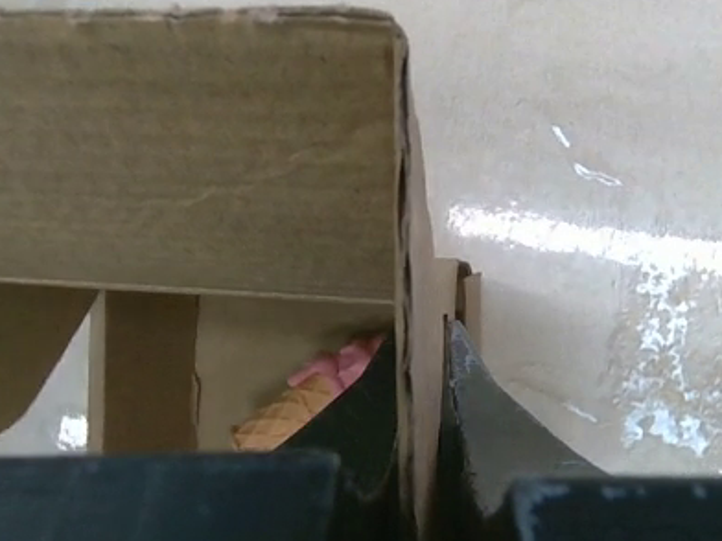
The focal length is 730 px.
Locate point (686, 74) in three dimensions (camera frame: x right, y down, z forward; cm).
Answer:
(11.7, -7.1, 24.8)

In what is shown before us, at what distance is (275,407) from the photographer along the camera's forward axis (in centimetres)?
23.7

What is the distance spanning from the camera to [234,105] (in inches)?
2.88

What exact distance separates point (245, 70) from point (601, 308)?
0.21m

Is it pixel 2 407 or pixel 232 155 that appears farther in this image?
pixel 2 407

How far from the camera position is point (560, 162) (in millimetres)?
256

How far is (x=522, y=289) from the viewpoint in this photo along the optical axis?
0.26 m

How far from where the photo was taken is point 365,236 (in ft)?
0.30

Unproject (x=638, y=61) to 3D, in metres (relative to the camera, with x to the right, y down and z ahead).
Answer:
(0.100, -0.076, 0.252)

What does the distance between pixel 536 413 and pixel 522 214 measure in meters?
0.07

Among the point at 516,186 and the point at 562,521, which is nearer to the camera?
the point at 562,521

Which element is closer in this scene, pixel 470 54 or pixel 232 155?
pixel 232 155

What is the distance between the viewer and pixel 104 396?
23.6cm

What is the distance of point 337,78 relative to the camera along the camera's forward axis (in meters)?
0.07

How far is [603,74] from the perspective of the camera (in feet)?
0.83

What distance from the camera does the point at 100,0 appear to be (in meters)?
0.29

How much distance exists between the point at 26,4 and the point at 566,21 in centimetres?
21.3

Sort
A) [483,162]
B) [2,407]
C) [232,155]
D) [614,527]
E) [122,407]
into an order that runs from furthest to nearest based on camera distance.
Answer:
[483,162] > [122,407] > [2,407] > [232,155] > [614,527]

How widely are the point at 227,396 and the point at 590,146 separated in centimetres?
15.4

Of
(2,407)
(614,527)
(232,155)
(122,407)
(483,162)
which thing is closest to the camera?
(614,527)

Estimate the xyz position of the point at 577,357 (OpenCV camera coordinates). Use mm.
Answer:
(77, 31, 252)

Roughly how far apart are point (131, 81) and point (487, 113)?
204 mm

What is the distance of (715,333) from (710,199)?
48mm
